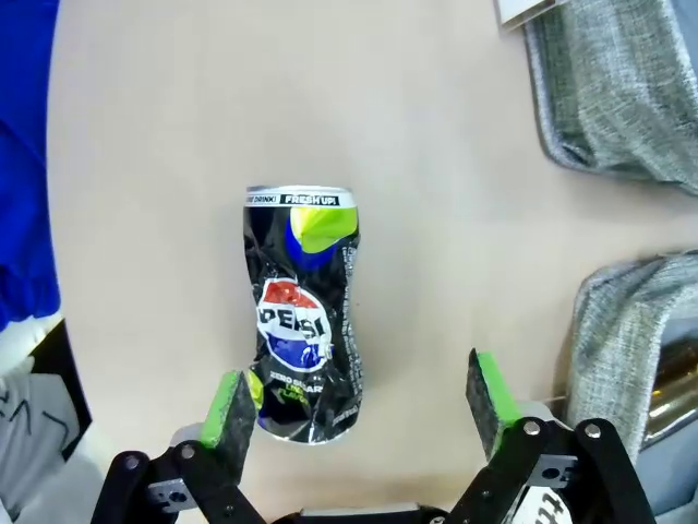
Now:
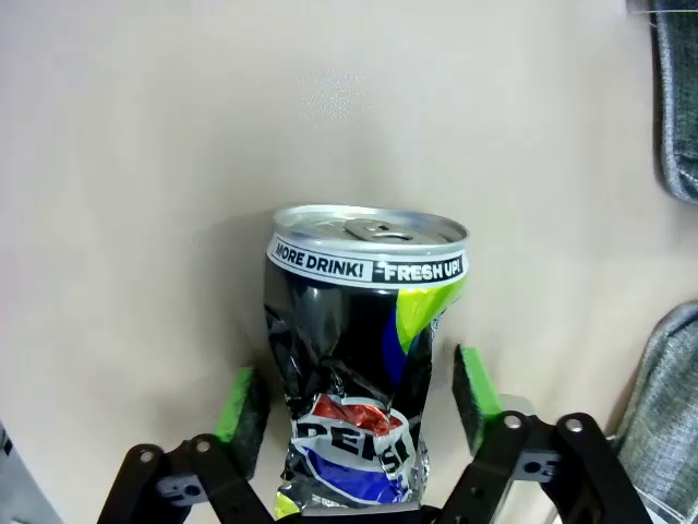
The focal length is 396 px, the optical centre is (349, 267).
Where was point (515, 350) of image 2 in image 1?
[434, 295]
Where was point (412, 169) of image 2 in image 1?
[337, 168]
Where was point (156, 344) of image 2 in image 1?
[191, 285]
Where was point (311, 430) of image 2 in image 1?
[267, 314]
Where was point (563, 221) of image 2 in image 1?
[454, 193]
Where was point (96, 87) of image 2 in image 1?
[161, 133]
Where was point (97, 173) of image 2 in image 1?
[162, 181]
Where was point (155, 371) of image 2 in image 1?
[189, 305]
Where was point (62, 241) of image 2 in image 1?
[139, 222]
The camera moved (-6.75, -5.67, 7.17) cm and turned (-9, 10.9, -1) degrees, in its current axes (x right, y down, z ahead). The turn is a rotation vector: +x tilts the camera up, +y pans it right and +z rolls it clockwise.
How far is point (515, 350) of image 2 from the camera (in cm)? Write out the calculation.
Same point in image 1: (434, 295)
Lens distortion: too large to triangulate
Depth by eye ≈ 16.2 cm
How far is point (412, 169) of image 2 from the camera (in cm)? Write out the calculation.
Same point in image 1: (337, 168)
Lens distortion: small
With the camera's turn undone = (337, 168) rotated by (9, -10.9, 1) degrees = (260, 94)
Shift in x = 260 − 412 = -152 px
Pixels from centre = 260 − 349 = -89 px
Depth = (focal length × move right − pixels from centre × move ahead) / shift = (396 × (-6.75) − (-89) × 7.17) / (-152) = (-2673 − (-638.13)) / (-152) = -2034.87 / (-152) = 13.4 cm
